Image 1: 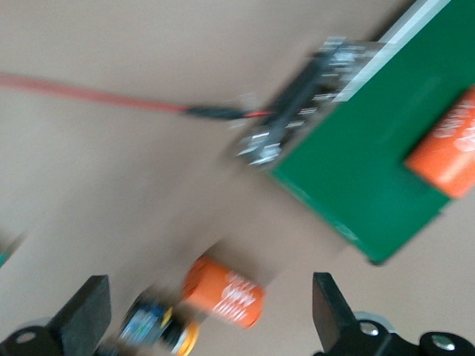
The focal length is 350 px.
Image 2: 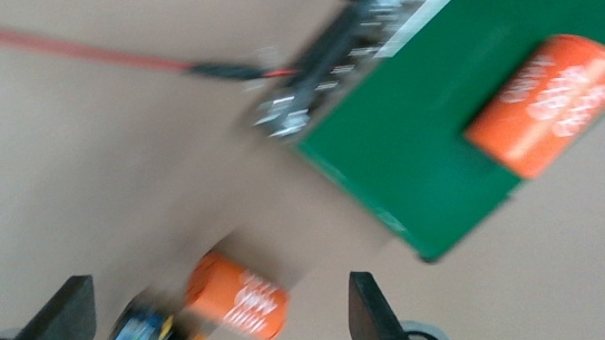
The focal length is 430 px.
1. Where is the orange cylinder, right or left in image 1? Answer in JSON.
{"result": "right"}
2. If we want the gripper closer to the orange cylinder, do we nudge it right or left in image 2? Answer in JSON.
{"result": "right"}
